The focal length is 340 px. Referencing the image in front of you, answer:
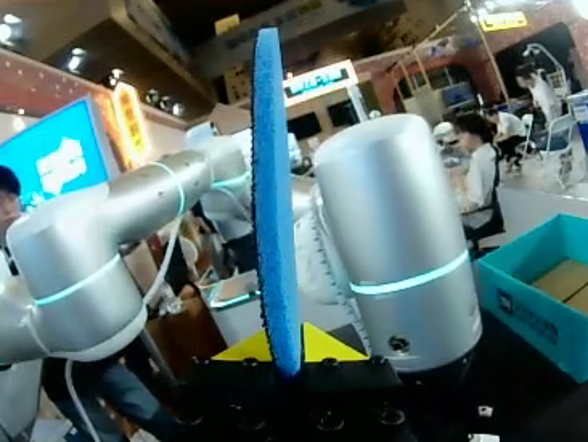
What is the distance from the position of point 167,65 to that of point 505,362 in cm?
619.3

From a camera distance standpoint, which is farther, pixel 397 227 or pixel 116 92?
pixel 116 92

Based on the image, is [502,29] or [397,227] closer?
[397,227]

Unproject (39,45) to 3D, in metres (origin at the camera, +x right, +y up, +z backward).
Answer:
(-2.834, 1.887, -2.576)

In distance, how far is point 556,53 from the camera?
4.156m

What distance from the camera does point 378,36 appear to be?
6.518 m

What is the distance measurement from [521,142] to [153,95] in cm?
653.2

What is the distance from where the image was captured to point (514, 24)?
443.1 centimetres

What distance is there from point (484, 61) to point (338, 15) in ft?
9.926

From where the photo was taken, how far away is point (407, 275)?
0.214 meters

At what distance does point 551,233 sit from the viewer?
0.689m

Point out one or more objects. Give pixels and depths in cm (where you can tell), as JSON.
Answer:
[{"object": "teal box", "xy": [574, 290], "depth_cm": 57.2}, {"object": "insole", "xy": [272, 224]}]

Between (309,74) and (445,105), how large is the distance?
301.3cm

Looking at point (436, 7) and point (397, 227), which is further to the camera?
point (436, 7)

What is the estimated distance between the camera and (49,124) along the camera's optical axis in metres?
1.154

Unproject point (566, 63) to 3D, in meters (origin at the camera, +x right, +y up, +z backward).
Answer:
(4.867, 2.691, -4.053)

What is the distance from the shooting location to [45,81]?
9.405ft

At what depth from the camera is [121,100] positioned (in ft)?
14.879
